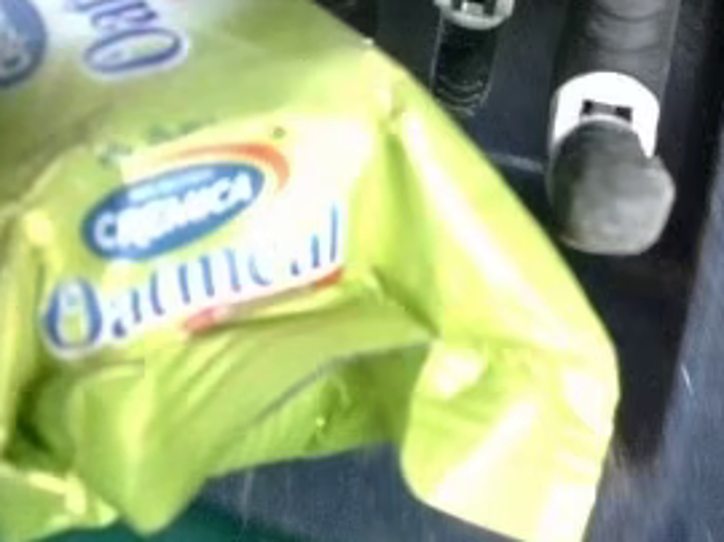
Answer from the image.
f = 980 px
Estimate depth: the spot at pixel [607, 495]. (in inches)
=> 7.6 inches
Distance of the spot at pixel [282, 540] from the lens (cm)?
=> 23.1 centimetres
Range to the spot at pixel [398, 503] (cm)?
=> 21.4 centimetres
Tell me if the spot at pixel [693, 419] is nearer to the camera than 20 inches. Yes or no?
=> yes
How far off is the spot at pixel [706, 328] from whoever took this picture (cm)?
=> 17.6 centimetres
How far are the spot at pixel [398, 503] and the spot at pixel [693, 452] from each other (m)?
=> 0.066 metres
